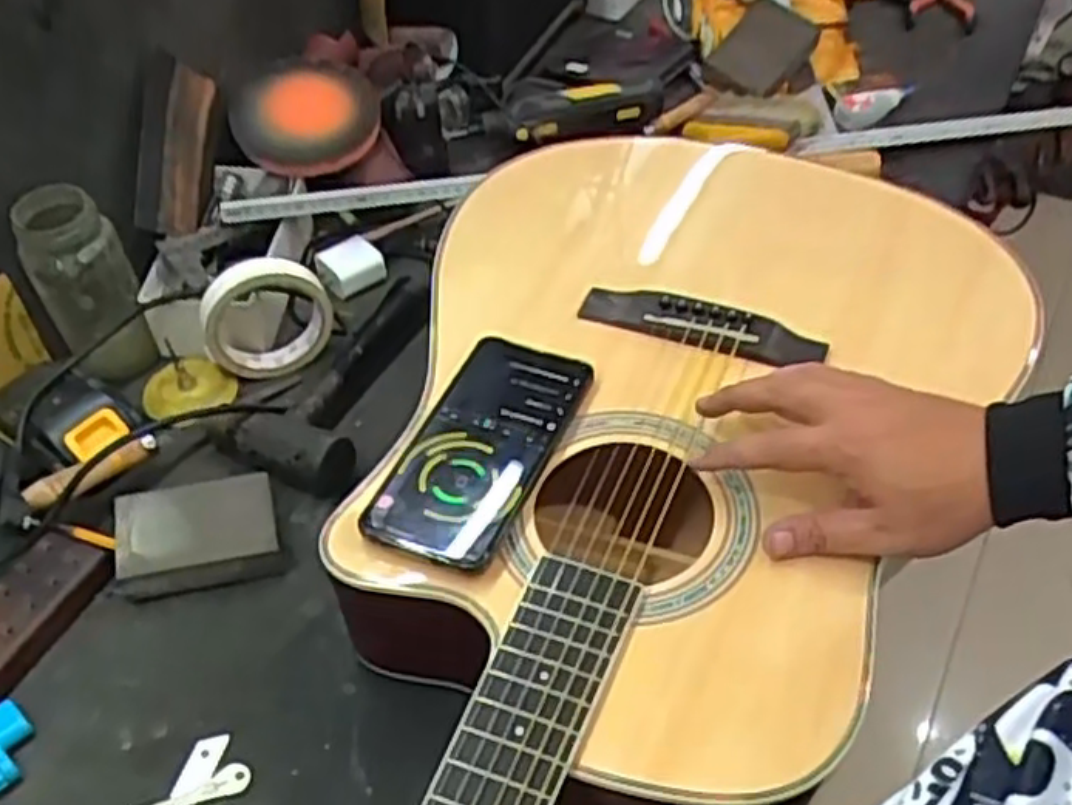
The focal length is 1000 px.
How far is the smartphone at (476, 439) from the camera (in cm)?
55.9
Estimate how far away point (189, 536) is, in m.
0.64
